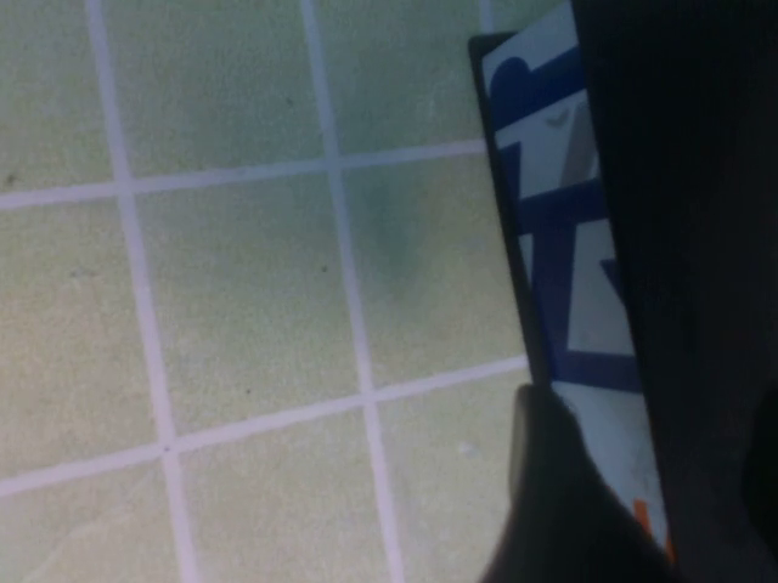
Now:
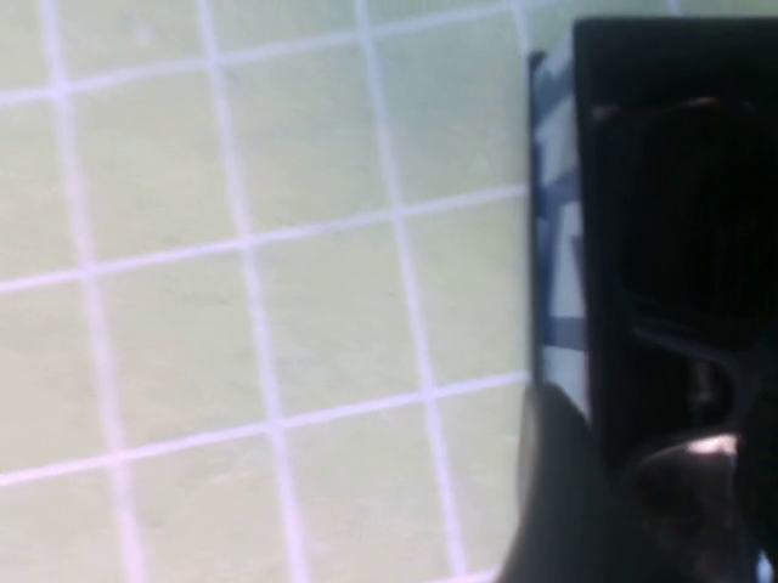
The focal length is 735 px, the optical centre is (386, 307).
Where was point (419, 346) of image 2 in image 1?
[360, 338]
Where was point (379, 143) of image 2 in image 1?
[312, 78]
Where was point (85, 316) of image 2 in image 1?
out of view
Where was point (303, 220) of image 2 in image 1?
[212, 168]
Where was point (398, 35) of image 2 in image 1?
out of view
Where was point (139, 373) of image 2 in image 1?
out of view
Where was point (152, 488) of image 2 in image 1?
out of view
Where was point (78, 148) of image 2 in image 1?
out of view
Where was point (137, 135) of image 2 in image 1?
out of view
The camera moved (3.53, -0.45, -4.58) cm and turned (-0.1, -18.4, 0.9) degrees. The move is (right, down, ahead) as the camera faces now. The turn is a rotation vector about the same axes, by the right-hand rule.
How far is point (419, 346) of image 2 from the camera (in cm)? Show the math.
Match in image 1: (360, 338)
Lens distortion: small
Without the rotation = (360, 338) rotated by (0.1, 18.4, -0.9) degrees = (602, 336)
Shift in x = 602 − 419 = 183 px
Pixels from centre = 602 − 386 = 216 px
Depth = (focal length × move right − pixels from centre × move ahead) ÷ shift = (735 × 3.53 − 216 × (-4.58)) ÷ 183 = (2594.55 − (-989.28)) ÷ 183 = 3583.83 ÷ 183 = 19.6 cm
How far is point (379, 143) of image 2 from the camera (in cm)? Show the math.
Match in image 1: (312, 78)
Lens distortion: small
Without the rotation = (312, 78) rotated by (0.1, 18.4, -0.9) degrees = (547, 72)
Shift in x = 547 − 379 = 168 px
Pixels from centre = 547 − 386 = 161 px
Depth = (focal length × move right − pixels from centre × move ahead) ÷ shift = (735 × 3.53 − 161 × (-4.58)) ÷ 168 = (2594.55 − (-737.38)) ÷ 168 = 3331.93 ÷ 168 = 19.8 cm
